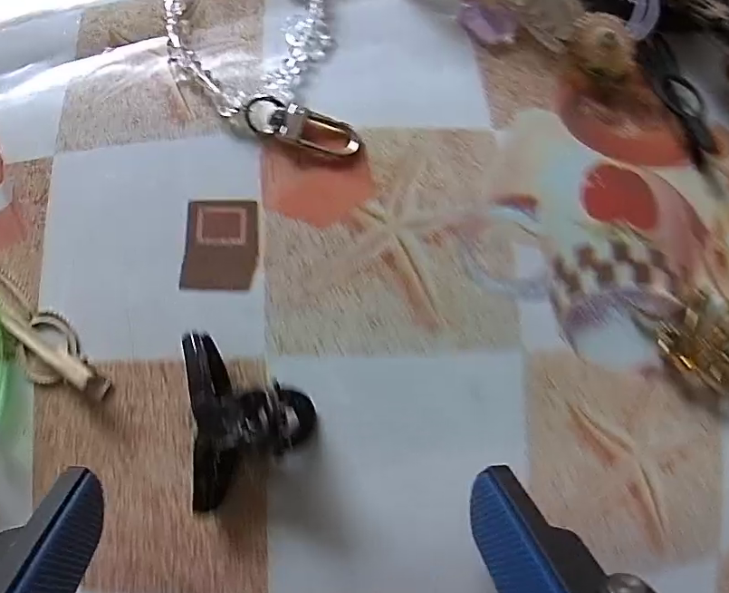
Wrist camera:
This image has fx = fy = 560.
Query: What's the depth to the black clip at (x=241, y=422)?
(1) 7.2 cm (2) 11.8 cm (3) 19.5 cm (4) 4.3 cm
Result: (2)
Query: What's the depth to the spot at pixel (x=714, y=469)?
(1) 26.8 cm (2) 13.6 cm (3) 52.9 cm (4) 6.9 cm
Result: (2)
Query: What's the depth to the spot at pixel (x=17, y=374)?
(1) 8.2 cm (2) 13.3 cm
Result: (2)
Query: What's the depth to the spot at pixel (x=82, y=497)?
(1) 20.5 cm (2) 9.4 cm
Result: (2)
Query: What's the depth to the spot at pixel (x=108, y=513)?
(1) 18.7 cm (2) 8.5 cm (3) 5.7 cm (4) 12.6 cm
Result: (4)
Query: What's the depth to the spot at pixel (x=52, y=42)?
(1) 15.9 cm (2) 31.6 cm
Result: (1)
